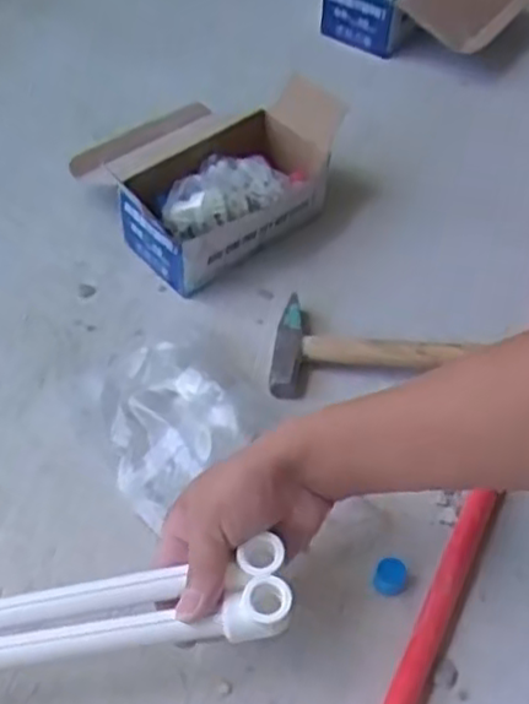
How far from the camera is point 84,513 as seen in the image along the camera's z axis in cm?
62.3

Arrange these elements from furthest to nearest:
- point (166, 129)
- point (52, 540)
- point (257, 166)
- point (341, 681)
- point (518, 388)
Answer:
1. point (166, 129)
2. point (257, 166)
3. point (52, 540)
4. point (341, 681)
5. point (518, 388)

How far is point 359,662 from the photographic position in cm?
55.5

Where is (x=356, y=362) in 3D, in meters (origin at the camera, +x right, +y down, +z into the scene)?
(0.078, 0.009, 0.705)

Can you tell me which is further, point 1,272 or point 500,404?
point 1,272

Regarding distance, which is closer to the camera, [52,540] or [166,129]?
[52,540]

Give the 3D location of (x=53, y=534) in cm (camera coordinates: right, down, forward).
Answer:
(-16.1, 13.9, 61.5)

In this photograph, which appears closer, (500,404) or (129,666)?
(500,404)

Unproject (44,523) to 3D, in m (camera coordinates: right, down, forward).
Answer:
(-0.170, 0.132, 0.622)

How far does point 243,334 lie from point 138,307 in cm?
10.7

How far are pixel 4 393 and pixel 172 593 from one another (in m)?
0.28

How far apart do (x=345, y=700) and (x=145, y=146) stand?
58.5cm

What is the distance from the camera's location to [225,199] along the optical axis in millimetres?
745

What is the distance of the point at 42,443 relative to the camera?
66.5 centimetres

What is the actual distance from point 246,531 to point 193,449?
5.60 inches

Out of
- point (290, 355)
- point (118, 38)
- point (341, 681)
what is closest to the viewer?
point (341, 681)

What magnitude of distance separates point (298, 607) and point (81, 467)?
0.20m

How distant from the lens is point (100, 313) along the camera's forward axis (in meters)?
0.76

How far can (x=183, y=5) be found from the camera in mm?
1108

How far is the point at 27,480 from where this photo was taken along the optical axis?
0.65 m

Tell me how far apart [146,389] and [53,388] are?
0.300 ft

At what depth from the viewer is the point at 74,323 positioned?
2.457ft

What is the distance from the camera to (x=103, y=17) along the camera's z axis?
1.12 metres
